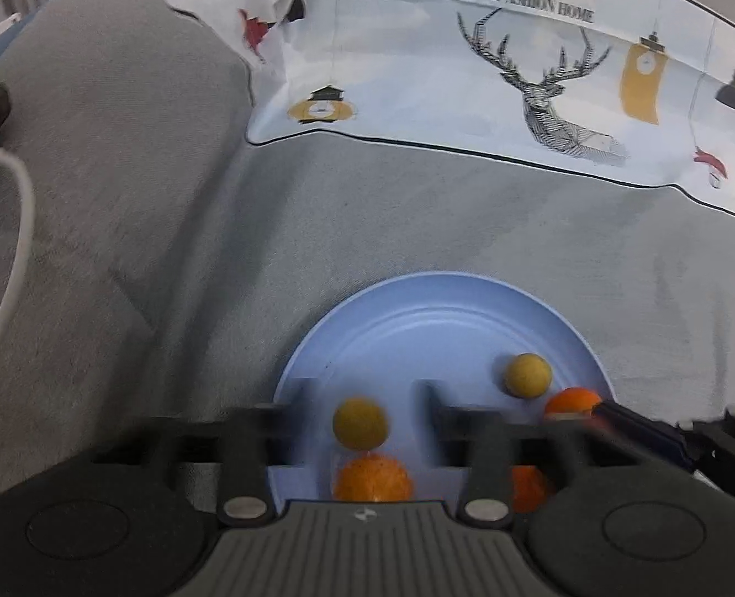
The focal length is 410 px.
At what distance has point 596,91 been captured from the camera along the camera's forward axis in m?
0.39

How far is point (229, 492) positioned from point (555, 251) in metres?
0.29

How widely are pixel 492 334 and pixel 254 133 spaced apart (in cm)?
26.2

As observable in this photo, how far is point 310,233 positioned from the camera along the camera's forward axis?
269 mm

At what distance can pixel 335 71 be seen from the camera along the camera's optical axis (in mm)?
390

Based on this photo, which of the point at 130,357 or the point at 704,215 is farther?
the point at 704,215

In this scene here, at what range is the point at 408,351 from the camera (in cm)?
22.9

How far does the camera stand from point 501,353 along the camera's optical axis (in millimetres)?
233

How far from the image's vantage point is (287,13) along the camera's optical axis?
1.155 ft

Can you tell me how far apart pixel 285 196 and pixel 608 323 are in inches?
9.94

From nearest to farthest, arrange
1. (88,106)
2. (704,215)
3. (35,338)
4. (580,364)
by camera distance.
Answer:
(35,338), (88,106), (580,364), (704,215)

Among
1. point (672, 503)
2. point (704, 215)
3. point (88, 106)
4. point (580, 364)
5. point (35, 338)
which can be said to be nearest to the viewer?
point (672, 503)

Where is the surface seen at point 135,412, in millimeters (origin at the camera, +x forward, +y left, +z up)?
(193, 127, -63)

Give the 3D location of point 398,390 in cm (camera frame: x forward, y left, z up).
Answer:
(21.9, -1.7, -5.0)

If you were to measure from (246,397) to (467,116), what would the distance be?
325mm

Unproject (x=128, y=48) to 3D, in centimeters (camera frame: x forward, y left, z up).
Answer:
(16.2, 12.9, 13.3)

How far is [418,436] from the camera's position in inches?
8.19

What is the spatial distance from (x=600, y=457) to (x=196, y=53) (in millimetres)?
279

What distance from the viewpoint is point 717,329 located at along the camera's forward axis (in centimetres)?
26.4

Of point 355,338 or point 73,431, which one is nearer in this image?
point 73,431

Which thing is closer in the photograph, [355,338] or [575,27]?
[355,338]

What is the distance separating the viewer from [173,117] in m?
0.19

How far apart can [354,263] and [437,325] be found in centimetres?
6.7
